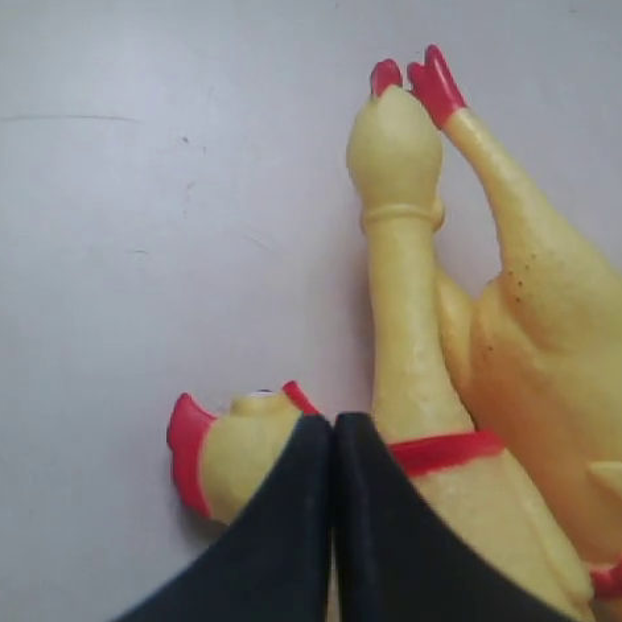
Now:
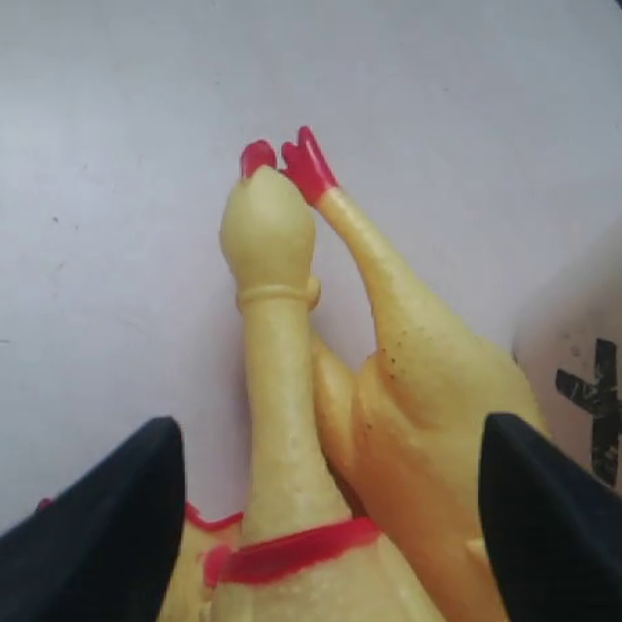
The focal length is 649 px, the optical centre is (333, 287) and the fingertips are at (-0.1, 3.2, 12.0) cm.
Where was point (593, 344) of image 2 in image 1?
out of view
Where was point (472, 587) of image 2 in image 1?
[592, 507]
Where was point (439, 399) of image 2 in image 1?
[566, 323]
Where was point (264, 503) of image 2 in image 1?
[391, 409]
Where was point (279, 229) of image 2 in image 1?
[408, 149]
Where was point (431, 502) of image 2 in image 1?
[552, 424]
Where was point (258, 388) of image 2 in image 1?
[383, 304]
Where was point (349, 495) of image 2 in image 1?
[469, 411]
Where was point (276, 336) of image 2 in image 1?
[402, 254]
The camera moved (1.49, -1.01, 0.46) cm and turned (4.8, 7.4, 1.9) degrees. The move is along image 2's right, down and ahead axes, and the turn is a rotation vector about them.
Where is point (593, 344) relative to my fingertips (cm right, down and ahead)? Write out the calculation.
Same point in image 1: out of view, so can't triangulate
Depth ≈ 28.5 cm
Right of the camera ≈ 11.3 cm
Down from the camera ≈ 2.4 cm
From the fingertips = (right, down, depth) − fingertips = (11.3, 2.4, 28.5) − (-0.1, 3.2, 12.0) = (11.4, -0.8, 16.5) cm
Between the fingers? no
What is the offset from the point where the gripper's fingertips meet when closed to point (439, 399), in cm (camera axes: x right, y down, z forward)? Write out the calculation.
Same point in image 1: (566, 323)
Lens distortion: small
Without the rotation = (566, 323) rotated by (-4.8, -7.4, -1.9) degrees = (478, 369)
Disparity in x = 478 − 439 = 39 px
Pixels from centre = 478 − 333 = 145 px
Depth = (focal length × move right − pixels from centre × move ahead) / disparity = (649 × 1.49 − 145 × 0.46) / 39 = (967.01 − 66.7) / 39 = 900.31 / 39 = 23.1 cm
Right of the camera = (x − centre x) × depth / focal length = (439 − 333) × 23.1 / 649 = 3.8 cm
Down from the camera = (y − centre y) × depth / focal length = (399 − 287) × 23.1 / 649 = 4.0 cm
From the fingertips = (right, down, depth) − fingertips = (3.8, 4.0, 23.1) − (-0.1, 3.2, 12.0) = (3.9, 0.8, 11.1) cm
Between the fingers? no
